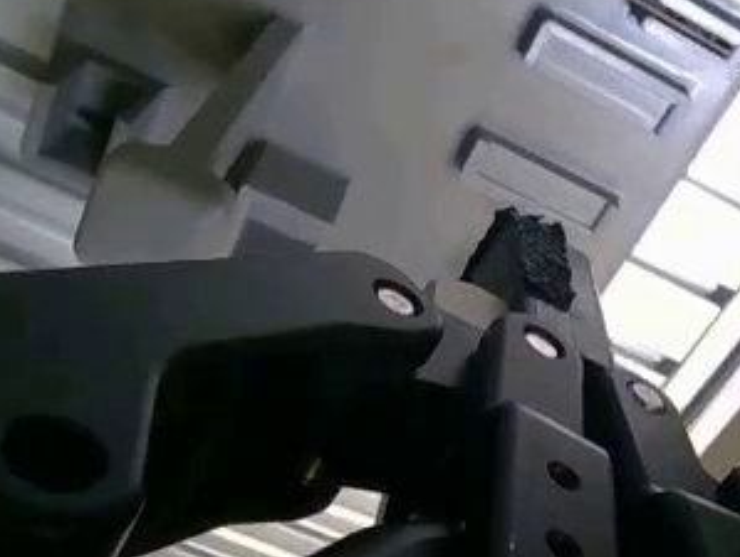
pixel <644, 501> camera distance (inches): 3.9
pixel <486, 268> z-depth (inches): 5.9
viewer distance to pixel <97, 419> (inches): 3.0
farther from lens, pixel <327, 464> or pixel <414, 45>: pixel <414, 45>
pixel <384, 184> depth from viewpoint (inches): 14.3
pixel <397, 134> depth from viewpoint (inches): 13.9
